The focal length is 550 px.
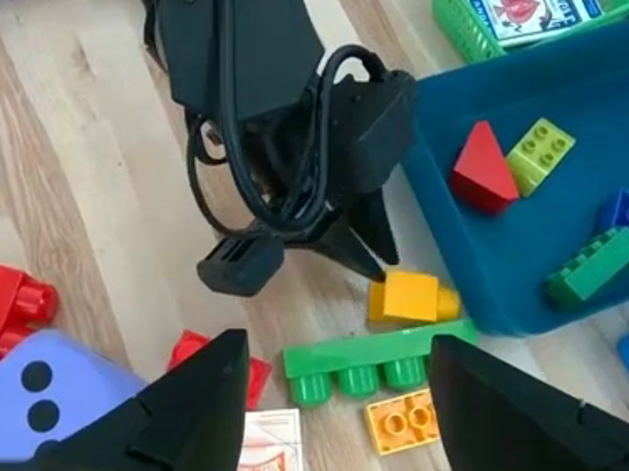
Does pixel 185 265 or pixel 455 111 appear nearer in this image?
pixel 185 265

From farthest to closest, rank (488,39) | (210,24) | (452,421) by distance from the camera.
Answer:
(488,39)
(210,24)
(452,421)

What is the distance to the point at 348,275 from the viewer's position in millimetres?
399

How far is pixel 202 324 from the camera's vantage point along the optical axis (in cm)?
37.9

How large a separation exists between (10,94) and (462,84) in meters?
0.35

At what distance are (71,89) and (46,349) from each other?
23.7 cm

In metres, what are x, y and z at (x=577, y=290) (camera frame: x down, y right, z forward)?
(0.038, 0.177, 0.372)

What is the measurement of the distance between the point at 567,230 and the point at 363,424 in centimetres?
21.5

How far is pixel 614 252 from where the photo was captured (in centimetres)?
38.2

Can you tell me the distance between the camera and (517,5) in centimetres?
46.5

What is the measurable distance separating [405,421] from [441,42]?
0.32 meters

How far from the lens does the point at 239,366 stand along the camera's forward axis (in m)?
0.09

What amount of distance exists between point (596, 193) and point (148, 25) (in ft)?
1.14

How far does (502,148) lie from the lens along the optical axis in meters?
0.44

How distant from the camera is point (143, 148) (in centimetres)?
42.2

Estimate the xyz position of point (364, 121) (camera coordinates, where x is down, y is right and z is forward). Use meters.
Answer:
(-0.055, 0.024, 0.266)

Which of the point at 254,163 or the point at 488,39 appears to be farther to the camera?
the point at 488,39

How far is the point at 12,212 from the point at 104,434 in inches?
15.49

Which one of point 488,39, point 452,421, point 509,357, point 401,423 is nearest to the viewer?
point 452,421

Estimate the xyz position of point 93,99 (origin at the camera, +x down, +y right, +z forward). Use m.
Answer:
(-0.109, -0.178, 0.434)

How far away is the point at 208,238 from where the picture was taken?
1.314 feet

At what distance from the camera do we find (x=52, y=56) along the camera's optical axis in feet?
1.46

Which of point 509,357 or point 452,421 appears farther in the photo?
point 509,357
